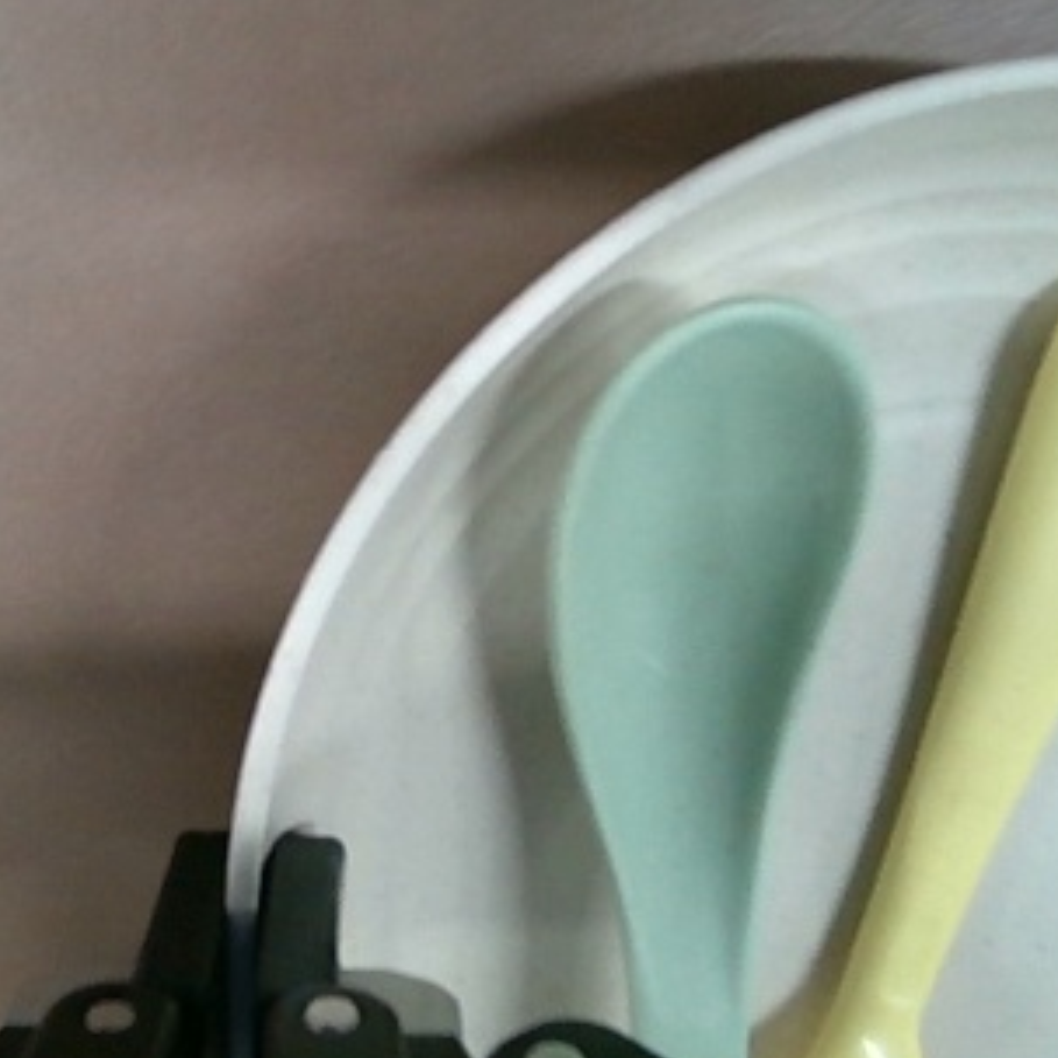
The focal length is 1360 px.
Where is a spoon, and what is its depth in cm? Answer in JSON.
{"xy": [721, 466], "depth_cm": 16.9}
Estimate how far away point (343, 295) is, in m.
0.165
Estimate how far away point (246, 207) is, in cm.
16.1
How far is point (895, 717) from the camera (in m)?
0.187
